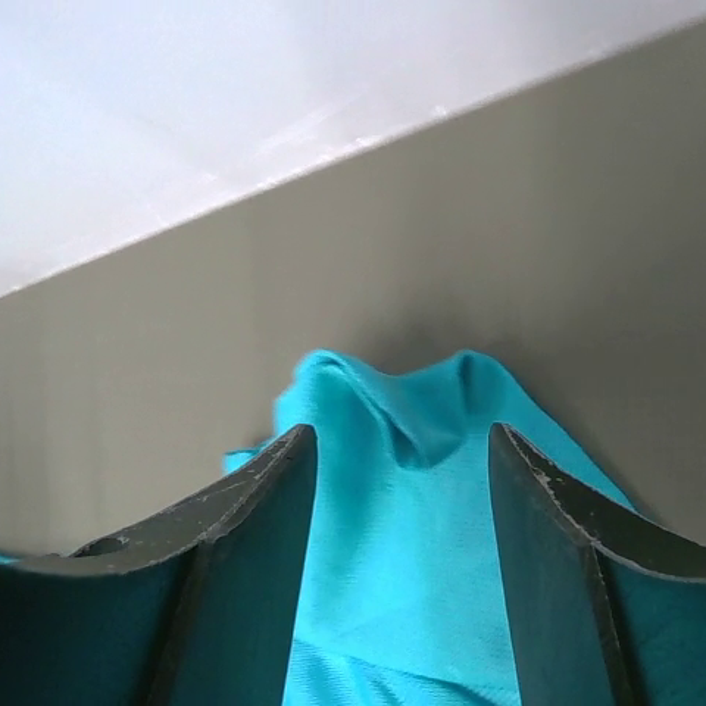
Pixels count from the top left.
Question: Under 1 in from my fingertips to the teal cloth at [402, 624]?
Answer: No

